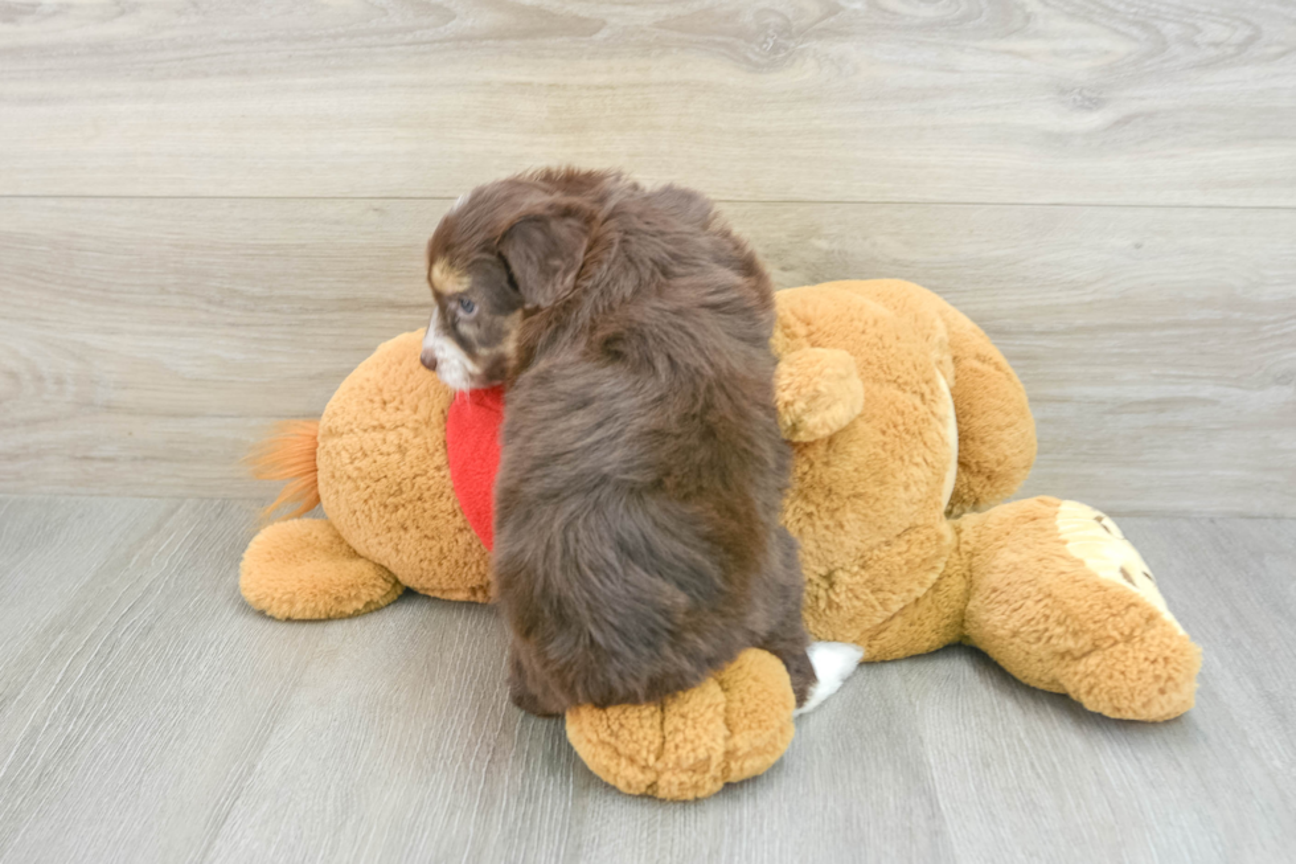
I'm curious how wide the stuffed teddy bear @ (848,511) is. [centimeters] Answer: It measures about 25.6 centimeters.
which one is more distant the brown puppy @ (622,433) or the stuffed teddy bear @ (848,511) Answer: Probably the stuffed teddy bear.
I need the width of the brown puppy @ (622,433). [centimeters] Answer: Just about 12.7 centimeters.
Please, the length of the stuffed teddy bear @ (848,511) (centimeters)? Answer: My estimate is 46.0 centimeters.
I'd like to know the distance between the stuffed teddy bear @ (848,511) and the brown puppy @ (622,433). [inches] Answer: 5.9 inches or so.
